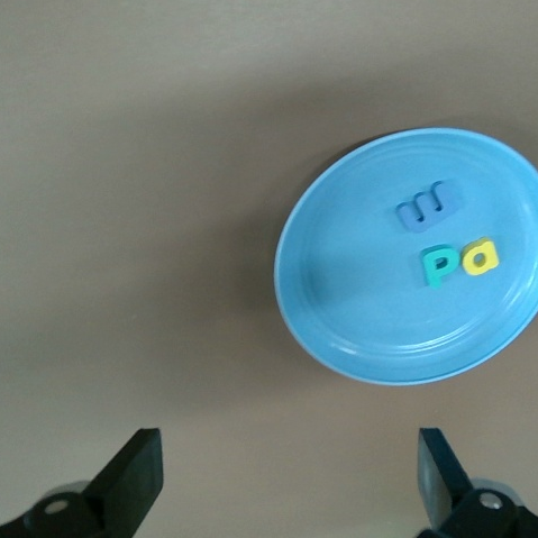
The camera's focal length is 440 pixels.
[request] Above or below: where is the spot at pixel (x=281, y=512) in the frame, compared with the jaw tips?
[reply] below
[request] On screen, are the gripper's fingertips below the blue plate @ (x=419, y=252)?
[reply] yes
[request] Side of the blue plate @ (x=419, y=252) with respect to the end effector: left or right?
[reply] right
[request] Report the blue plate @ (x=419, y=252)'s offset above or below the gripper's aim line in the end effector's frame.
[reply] up: 6.4 cm
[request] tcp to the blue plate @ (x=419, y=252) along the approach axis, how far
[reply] 15.2 cm
